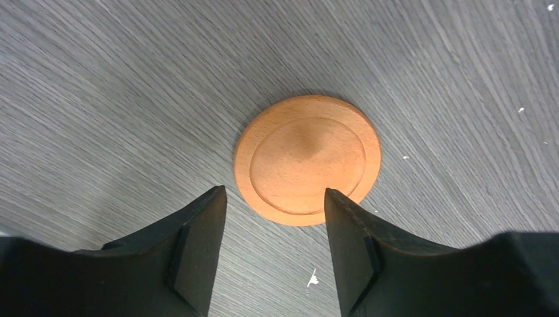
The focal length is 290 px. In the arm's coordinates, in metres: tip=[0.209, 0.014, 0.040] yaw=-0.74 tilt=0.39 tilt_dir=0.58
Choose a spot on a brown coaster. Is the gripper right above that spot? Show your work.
Brown coaster: pixel (307, 151)
Spot straight below the gripper: (269, 170)
Error right in the image ~ 0.023 m
Error up in the image ~ 0.012 m
Image right, in the arm's axes = (cos(yaw), sin(yaw)) = (cos(-0.74), sin(-0.74)) = (0.738, -0.674)
Image up, in the arm's axes = (-sin(yaw), cos(yaw)) = (0.674, 0.738)
Move = error right * image right + error up * image up = 0.023 * (0.738, -0.674) + 0.012 * (0.674, 0.738) = (0.025, -0.007) m
New position = tip + move = (0.209, 0.014) + (0.025, -0.007) = (0.234, 0.007) m
Distance to move = sqrt(0.025**2 + (-0.007)**2) = 0.026 m
Lined up (within 0.02 m)? 0.026 >= 0.02, so no
